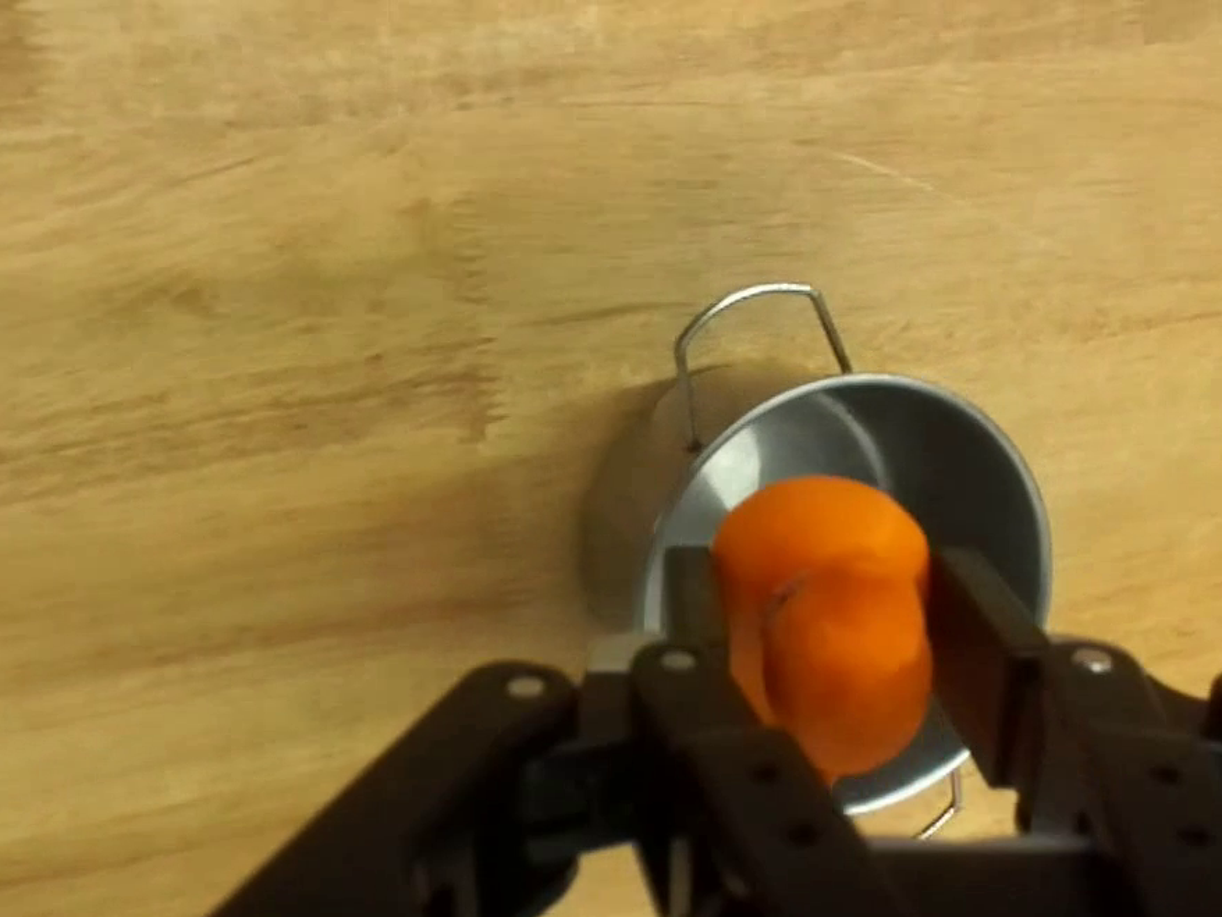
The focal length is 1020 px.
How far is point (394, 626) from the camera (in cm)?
26.1
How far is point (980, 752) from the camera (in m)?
0.143
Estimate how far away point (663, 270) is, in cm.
25.9
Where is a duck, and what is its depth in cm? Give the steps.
Pixel: (848, 654)
Opposite edges: (807, 476), (856, 775)
Size in the image = sqrt((856 - 807)^2 + (775 - 476)^2) = 303 px
True size: about 4.7 cm
Distance from the camera = focal length * true size / size in the image = 1020 * 4.7 / 303 = 15.8 cm
